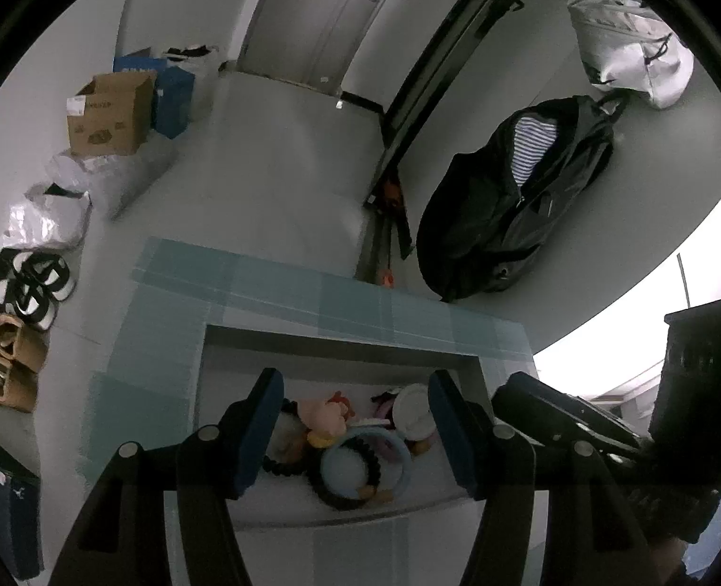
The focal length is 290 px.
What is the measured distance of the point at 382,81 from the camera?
5.909 feet

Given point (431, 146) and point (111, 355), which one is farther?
point (431, 146)

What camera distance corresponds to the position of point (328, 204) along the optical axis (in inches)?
40.97

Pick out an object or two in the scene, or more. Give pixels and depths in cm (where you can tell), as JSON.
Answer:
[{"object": "pink plush charm", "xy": [329, 415], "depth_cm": 15.7}, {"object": "pale blue ring", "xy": [405, 460]}, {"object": "teal checked cloth", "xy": [279, 284], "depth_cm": 23.3}, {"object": "round white lidded case", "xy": [414, 408], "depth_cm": 19.3}, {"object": "black beaded bracelet", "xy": [339, 501]}, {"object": "grey tray", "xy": [341, 346], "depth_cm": 15.9}]

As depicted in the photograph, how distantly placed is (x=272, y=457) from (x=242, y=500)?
3.4 centimetres

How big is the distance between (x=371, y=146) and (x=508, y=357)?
5.086 ft

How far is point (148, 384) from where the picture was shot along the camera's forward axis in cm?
14.1

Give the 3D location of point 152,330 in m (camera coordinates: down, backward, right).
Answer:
(0.025, -0.161, -0.142)

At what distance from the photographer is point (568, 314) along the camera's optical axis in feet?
1.269

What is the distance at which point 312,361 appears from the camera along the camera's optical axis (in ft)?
0.553

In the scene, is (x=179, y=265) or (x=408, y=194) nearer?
(x=179, y=265)

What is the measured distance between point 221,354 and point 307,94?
7.159 ft

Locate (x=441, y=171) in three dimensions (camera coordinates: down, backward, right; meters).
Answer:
(-0.397, -0.872, 0.266)

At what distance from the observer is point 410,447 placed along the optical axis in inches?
7.21

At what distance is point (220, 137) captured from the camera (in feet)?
3.366

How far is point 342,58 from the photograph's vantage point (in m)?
1.652

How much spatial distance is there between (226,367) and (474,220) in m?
0.429

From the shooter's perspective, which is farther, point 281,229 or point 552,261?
point 281,229
